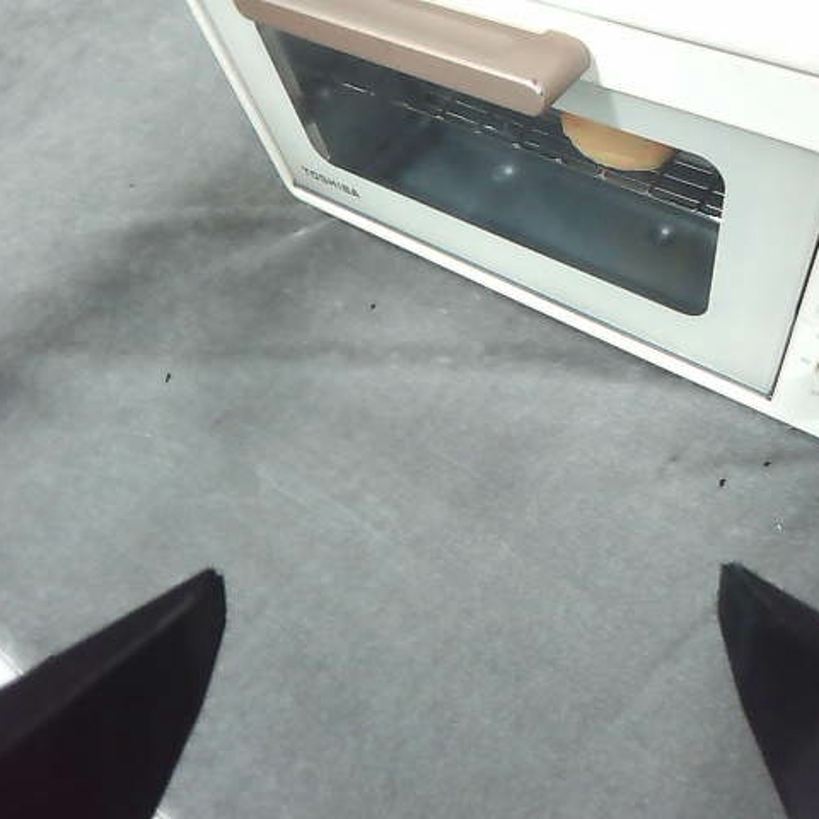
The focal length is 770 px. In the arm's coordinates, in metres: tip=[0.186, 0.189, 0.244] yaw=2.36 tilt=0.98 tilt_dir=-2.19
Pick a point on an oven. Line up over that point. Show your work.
Oven: pixel (731, 256)
Where the gripper would land: (598, 788)
Error right in the image ≈ 0.071 m
Error up in the image ≈ 0.157 m
Image right, in the arm's axes = (cos(yaw), sin(yaw)) = (cos(2.36), sin(2.36)) = (-0.710, 0.704)
Image up, in the arm's axes = (-sin(yaw), cos(yaw)) = (-0.704, -0.710)
Move = error right * image right + error up * image up = 0.071 * (-0.710, 0.704) + 0.157 * (-0.704, -0.710) = (-0.161, -0.061) m
Goal = tip + move = (0.186, 0.189) + (-0.161, -0.061) = (0.025, 0.128) m
Length of the move = sqrt((-0.161)^2 + (-0.061)^2) = 0.172 m
Lined up already (within 0.02 m)? 0.172 >= 0.02, so no
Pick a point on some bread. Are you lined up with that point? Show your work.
Bread: pixel (615, 144)
Where the gripper would land: (598, 788)
Error right in the image ≈ 0.037 m
Error up in the image ≈ 0.220 m
Image right, in the arm's axes = (cos(yaw), sin(yaw)) = (cos(2.36), sin(2.36)) = (-0.710, 0.704)
Image up, in the arm's axes = (-sin(yaw), cos(yaw)) = (-0.704, -0.710)
Move = error right * image right + error up * image up = 0.037 * (-0.710, 0.704) + 0.220 * (-0.704, -0.710) = (-0.181, -0.130) m
Goal = tip + move = (0.186, 0.189) + (-0.181, -0.130) = (0.005, 0.059) m
Length of the move = sqrt((-0.181)^2 + (-0.130)^2) = 0.223 m
Lined up (within 0.02 m)? 0.223 >= 0.02, so no
